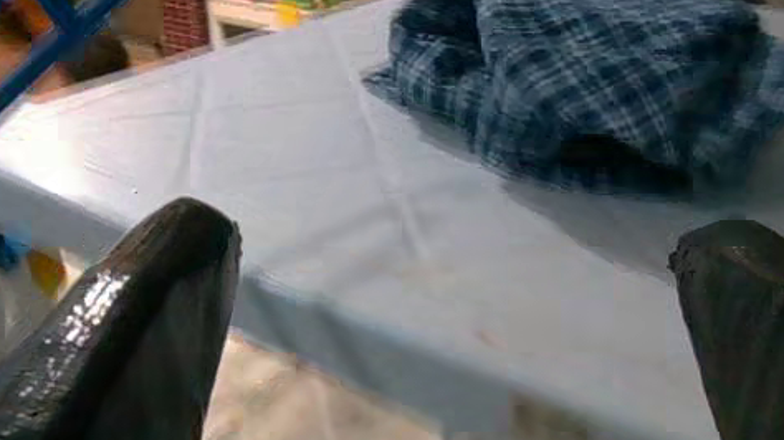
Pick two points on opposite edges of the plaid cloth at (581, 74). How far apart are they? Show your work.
Physical span ≈ 23.0 cm
Endpoints: (395, 21), (778, 131)
Span in pixels = √((778 - 395)² + (131 - 21)²) = 398 px
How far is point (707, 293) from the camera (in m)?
0.091
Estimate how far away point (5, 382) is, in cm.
6.0
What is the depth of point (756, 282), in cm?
8.1
